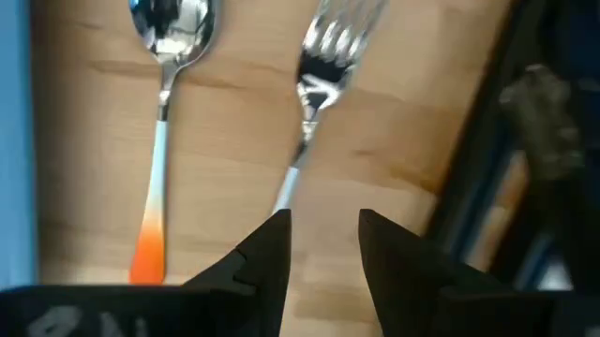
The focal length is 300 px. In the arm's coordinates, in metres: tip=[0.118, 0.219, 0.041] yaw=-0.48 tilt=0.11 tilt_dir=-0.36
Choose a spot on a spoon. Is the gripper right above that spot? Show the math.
Spoon: at (165, 122)
Where the gripper would land: (307, 165)
Error right in the image ≈ -0.071 m
Error up in the image ≈ 0.025 m
Image right, in the arm's axes = (cos(yaw), sin(yaw)) = (cos(-0.48), sin(-0.48)) = (0.887, -0.462)
Image up, in the arm's axes = (-sin(yaw), cos(yaw)) = (0.462, 0.887)
Move = error right * image right + error up * image up = -0.071 * (0.887, -0.462) + 0.025 * (0.462, 0.887) = (-0.051, 0.055) m
Goal = tip + move = (0.118, 0.219) + (-0.051, 0.055) = (0.067, 0.274) m
Distance to move = sqrt((-0.051)^2 + 0.055^2) = 0.075 m
Lined up (within 0.02 m)? 0.075 >= 0.02, so no
